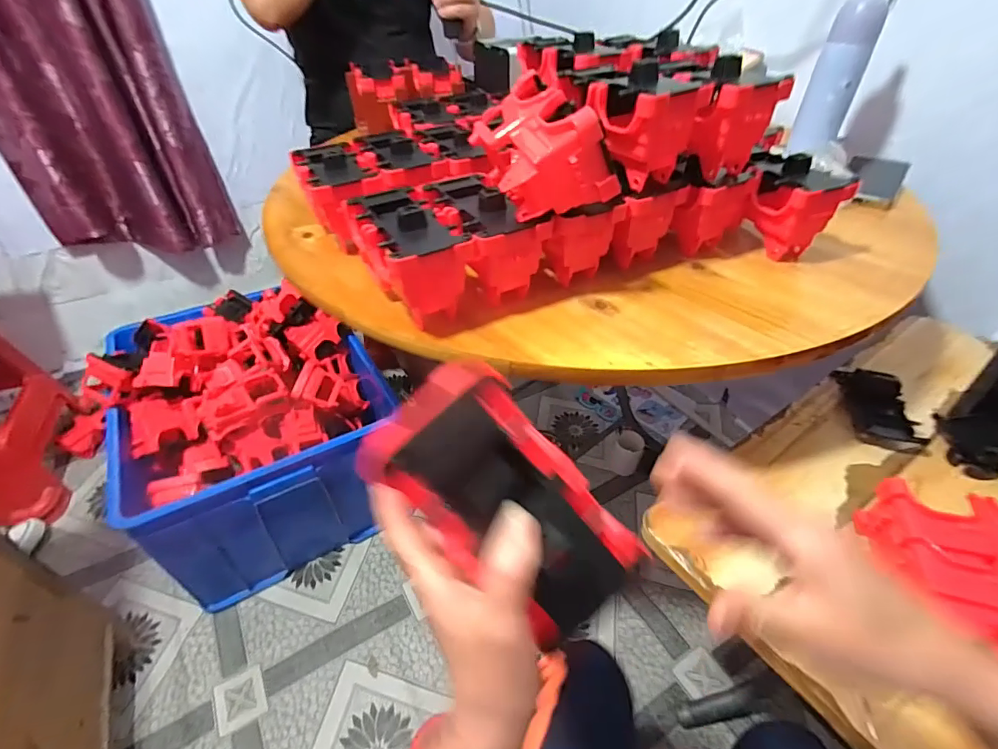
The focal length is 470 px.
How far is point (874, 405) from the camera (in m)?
0.579
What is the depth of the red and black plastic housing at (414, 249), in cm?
46.2
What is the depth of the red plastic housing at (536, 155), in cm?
43.2
